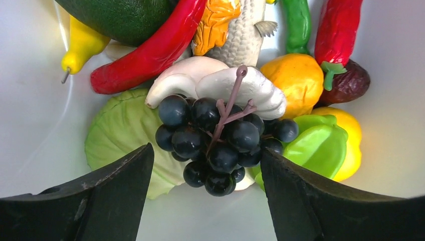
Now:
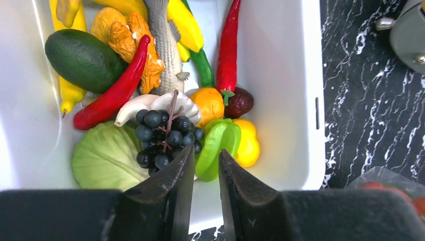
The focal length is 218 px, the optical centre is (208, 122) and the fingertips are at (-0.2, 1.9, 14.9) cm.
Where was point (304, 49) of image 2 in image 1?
out of view
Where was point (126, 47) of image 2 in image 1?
out of view
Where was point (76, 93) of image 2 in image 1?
[92, 39]
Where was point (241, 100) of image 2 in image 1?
[352, 83]
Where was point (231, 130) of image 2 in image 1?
[338, 142]
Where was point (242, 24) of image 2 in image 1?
out of view
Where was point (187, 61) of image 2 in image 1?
[274, 2]
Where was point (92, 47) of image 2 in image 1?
out of view
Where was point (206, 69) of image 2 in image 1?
[303, 19]
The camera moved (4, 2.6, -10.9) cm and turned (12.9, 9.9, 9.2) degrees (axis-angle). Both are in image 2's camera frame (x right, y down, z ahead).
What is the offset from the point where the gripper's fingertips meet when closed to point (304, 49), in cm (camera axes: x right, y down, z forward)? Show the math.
In image 1: out of view, so can't triangulate
Estimated depth ≈ 23.3 cm
Right of the camera ≈ 10.4 cm
Down from the camera ≈ -7.9 cm
Offset = (right, down, depth) - fingertips = (10.4, -7.9, 23.3) - (-0.2, 1.9, 14.9) = (10.6, -9.8, 8.4) cm
Would the fingertips close on that exact spot? no
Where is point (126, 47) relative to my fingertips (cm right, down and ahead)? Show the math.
In image 1: out of view, so can't triangulate
Estimated depth ≈ 25.2 cm
Right of the camera = (x - centre x) · depth / focal length = (126 - 208) · 25.2 / 218 = -9.5 cm
Down from the camera = (y - centre y) · depth / focal length = (47 - 122) · 25.2 / 218 = -8.7 cm
Offset = (right, down, depth) - fingertips = (-9.5, -8.7, 25.2) - (-0.2, 1.9, 14.9) = (-9.3, -10.6, 10.3) cm
Would the fingertips close on that exact spot? no
